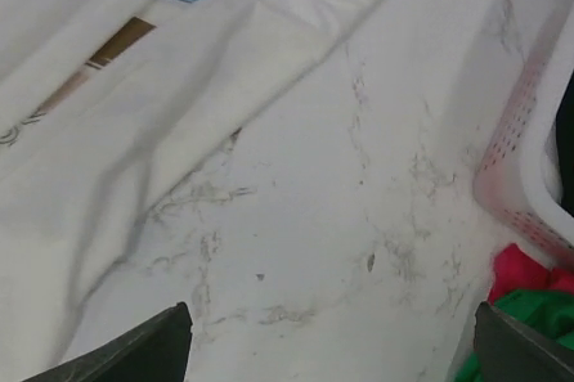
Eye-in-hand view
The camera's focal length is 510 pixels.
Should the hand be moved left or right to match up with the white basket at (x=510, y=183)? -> right
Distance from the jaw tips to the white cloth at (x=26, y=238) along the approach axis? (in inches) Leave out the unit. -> 4.1
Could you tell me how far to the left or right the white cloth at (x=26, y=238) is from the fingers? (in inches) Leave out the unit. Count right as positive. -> -6.7
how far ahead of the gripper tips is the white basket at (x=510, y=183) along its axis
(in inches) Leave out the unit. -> 6.3
